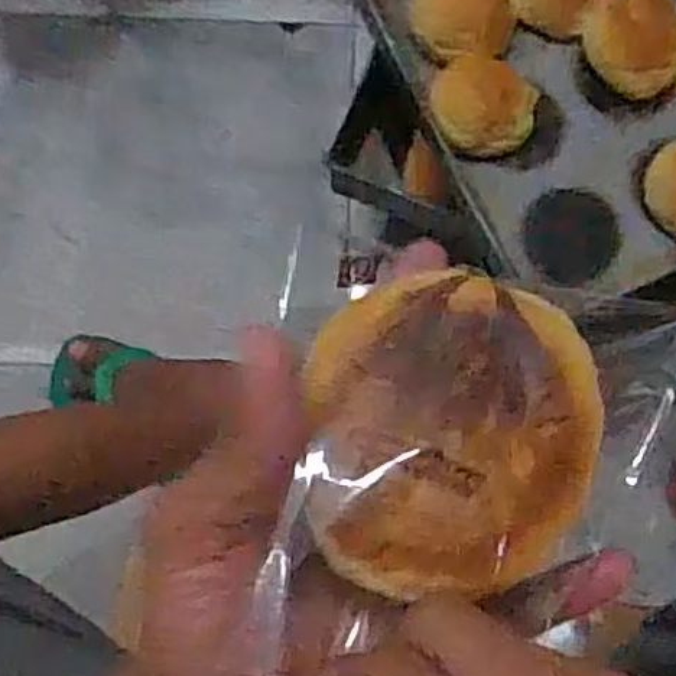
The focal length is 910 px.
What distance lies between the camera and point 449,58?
0.87 meters

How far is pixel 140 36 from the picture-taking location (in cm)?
113.5

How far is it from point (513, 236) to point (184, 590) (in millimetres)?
638

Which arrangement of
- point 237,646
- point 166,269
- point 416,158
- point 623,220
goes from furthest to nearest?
point 166,269 > point 416,158 > point 623,220 > point 237,646

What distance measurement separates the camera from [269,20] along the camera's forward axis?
1.12 m

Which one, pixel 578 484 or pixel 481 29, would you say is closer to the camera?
pixel 578 484

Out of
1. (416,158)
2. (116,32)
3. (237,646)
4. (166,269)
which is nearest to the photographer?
(237,646)

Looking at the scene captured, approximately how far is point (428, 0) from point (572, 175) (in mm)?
219

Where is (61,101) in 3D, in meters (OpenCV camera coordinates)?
(-0.296, -0.252, 1.037)

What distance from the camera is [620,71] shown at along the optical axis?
0.86m

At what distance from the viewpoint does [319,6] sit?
3.658 ft

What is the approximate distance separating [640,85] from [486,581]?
0.72 m

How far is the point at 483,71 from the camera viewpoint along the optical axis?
85.9 cm

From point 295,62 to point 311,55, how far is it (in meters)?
0.02

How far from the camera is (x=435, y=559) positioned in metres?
0.26

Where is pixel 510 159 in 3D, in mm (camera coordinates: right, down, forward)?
(160, -161, 843)

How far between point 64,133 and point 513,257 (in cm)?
51.7

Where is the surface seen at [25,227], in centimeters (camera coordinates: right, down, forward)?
(-33.3, -11.5, 101.7)

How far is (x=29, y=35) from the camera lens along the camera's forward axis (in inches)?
43.46

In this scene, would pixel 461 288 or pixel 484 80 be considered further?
pixel 484 80

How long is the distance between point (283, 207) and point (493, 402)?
789 mm

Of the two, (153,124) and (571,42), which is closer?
(571,42)

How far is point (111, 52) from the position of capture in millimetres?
1126
